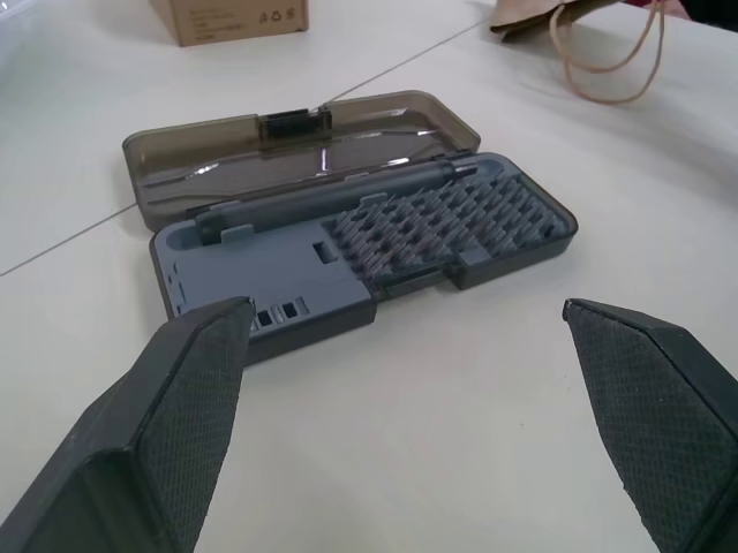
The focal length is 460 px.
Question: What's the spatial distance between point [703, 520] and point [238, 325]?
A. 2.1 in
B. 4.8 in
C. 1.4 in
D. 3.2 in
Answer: D

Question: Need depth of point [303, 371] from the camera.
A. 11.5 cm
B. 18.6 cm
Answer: B

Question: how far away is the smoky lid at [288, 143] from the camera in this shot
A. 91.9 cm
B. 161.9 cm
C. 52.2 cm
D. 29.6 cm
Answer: D

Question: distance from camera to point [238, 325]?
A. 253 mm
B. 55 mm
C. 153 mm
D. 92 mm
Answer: D

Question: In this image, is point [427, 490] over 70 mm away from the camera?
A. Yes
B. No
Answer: A

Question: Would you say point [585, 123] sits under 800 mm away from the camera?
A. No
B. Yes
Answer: B

